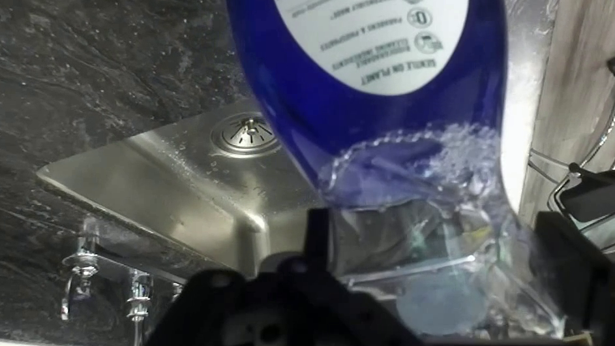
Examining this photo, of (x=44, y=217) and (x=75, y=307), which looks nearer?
(x=44, y=217)

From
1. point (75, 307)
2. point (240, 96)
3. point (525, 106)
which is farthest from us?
point (75, 307)

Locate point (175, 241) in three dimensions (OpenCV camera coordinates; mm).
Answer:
(-179, 94, 671)

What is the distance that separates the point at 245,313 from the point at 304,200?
0.79 m

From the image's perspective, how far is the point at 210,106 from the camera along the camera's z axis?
39.5cm

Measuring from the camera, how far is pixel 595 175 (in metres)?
1.89

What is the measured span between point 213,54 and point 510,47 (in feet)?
0.77

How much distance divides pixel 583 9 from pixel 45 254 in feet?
5.93

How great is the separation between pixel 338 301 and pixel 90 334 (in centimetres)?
64.3

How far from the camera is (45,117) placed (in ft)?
1.25

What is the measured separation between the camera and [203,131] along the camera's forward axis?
68.3 cm

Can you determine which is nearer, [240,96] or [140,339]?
[240,96]

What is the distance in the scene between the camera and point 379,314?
94mm

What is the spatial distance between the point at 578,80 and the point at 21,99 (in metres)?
2.21

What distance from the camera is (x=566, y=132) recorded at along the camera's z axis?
2447 millimetres

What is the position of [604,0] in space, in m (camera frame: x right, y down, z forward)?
(1.052, -0.613, 1.618)

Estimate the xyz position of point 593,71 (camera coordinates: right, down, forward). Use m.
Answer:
(1.242, -0.441, 1.983)

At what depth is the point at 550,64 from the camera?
6.276 ft

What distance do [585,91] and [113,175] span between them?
2.18m

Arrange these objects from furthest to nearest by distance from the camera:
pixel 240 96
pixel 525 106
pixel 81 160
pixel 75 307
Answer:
pixel 75 307
pixel 81 160
pixel 525 106
pixel 240 96

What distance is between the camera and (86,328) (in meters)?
0.64

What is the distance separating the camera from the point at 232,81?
0.37m

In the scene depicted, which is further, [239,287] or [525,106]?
[525,106]
